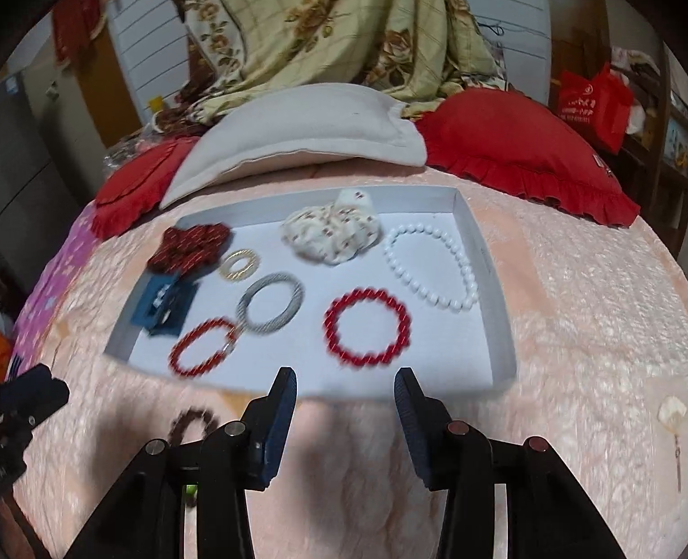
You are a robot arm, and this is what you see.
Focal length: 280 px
Depth order question: does the point at (268, 539) come after the point at (467, 110) going away from the camera? Answer in JSON.
Answer:
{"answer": false}
How far does the point at (228, 277) lie from the point of view of this shot (mm)? Answer in JSON.
Answer:
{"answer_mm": 257}
Give me the depth of the point at (188, 519). Give it in mm. Answer in JSON.
Answer:
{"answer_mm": 114}
Say which is more distant from the camera: the point at (483, 335) or the point at (138, 190). Answer in JSON.
Answer:
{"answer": "point at (138, 190)"}
